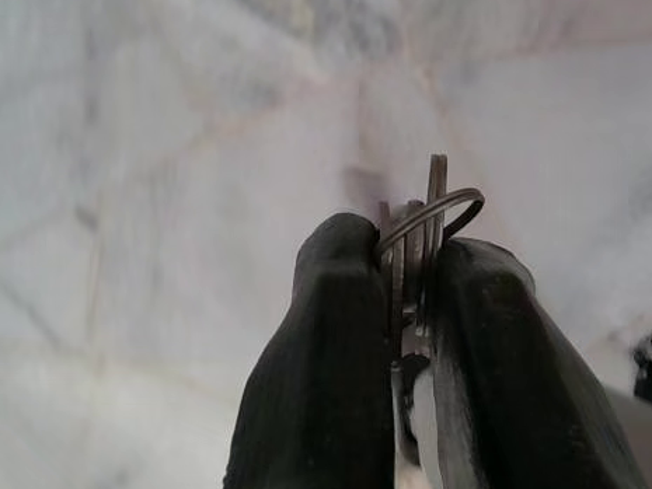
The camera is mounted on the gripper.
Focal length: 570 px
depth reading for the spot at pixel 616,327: 63.8 cm.
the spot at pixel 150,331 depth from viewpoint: 68.7 cm.
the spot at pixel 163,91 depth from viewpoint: 69.6 cm.
